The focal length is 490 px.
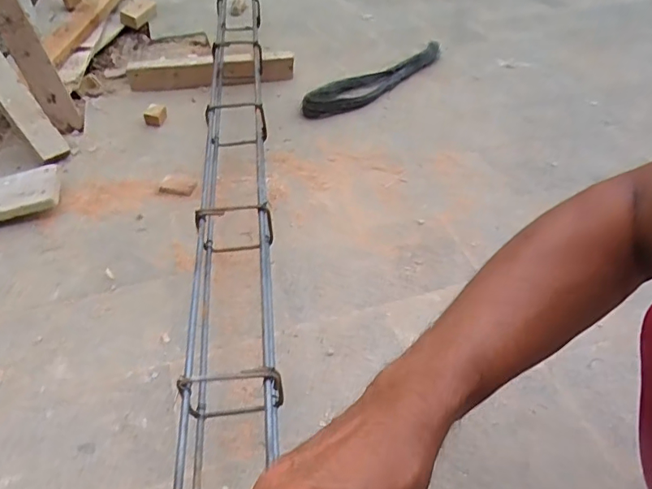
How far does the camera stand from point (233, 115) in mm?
942

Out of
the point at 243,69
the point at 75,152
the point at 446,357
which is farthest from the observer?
the point at 243,69

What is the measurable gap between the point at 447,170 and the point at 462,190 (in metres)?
0.061

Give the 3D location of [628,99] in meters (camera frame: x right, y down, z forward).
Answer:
(0.747, -0.358, 1.206)

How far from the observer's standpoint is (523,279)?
32.0 cm

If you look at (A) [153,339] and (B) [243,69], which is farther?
(B) [243,69]

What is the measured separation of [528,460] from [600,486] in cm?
7.5

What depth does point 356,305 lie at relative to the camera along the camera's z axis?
0.713 meters

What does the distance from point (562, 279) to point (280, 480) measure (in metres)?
0.211

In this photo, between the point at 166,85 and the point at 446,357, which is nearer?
the point at 446,357

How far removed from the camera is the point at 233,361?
25.72 inches

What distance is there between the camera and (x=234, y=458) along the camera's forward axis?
22.32 inches

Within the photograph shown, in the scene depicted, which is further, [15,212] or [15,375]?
[15,212]

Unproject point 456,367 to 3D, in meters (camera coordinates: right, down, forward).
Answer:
(0.077, 0.072, 0.288)

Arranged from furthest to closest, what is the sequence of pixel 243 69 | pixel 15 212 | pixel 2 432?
pixel 243 69, pixel 15 212, pixel 2 432

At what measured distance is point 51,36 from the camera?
4.126 ft

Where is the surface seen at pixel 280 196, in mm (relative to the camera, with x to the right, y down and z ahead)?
(-78, -83, 859)

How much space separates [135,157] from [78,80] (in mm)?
342

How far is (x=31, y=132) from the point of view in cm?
91.7

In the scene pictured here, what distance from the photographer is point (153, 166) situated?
37.66 inches

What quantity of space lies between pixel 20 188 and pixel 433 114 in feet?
2.597

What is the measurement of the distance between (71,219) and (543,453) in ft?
2.541

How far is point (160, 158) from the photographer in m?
0.969
